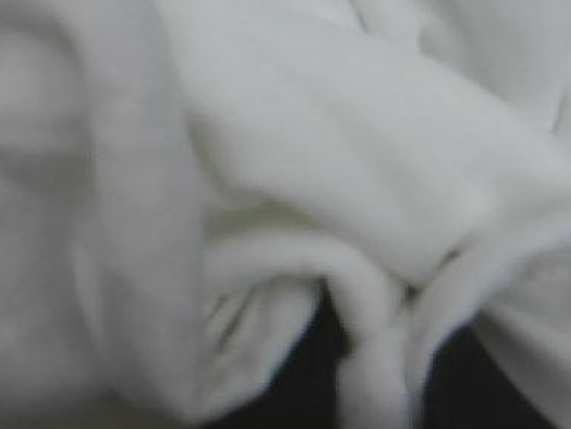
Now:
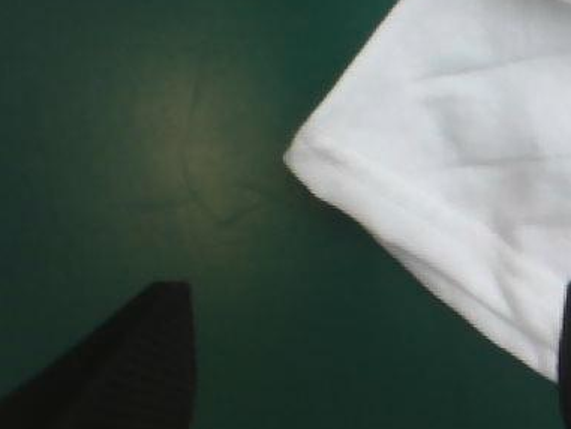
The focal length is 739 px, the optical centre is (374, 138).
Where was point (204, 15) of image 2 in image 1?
out of view
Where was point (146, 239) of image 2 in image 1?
out of view
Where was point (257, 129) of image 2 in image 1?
out of view
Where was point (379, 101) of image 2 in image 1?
out of view
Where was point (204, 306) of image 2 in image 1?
out of view
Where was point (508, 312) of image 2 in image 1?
out of view
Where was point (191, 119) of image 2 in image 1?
out of view
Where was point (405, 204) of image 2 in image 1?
out of view
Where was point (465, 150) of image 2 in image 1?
out of view
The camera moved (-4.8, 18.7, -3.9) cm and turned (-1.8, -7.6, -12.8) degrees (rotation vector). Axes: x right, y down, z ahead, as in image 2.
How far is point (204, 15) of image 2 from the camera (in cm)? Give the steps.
Same point in image 1: out of view, so can't triangulate
Depth ≈ 20.6 cm
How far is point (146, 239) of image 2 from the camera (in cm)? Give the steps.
Same point in image 1: out of view, so can't triangulate
Depth ≈ 22.1 cm
